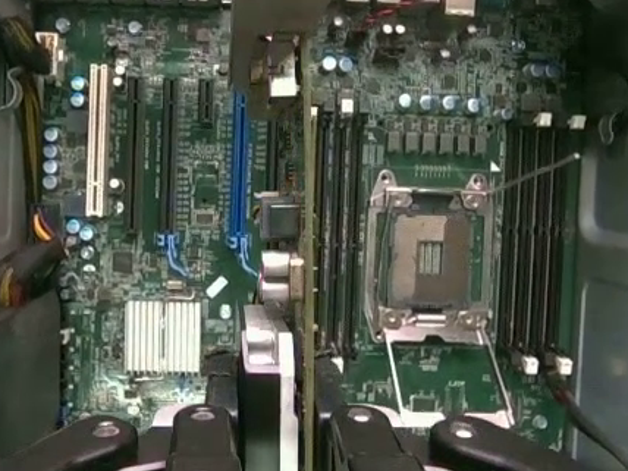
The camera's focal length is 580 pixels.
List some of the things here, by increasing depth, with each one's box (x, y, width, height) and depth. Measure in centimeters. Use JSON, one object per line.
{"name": "green motherboard", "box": [44, 9, 211, 418], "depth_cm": 32.9}
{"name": "silver heatsink", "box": [125, 301, 77, 73], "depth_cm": 33.5}

